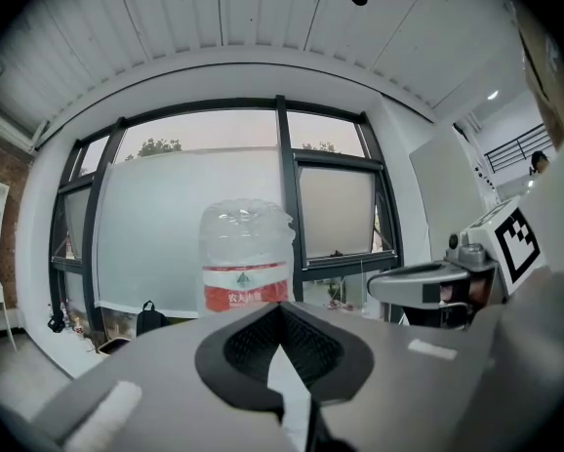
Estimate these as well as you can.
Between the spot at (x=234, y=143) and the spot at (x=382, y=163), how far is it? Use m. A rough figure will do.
1.3 m.
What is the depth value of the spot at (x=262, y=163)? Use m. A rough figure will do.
1.1 m.
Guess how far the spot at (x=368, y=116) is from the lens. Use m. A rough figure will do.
1.3 m.
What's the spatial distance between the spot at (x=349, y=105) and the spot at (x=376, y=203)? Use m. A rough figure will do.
1.1 m.
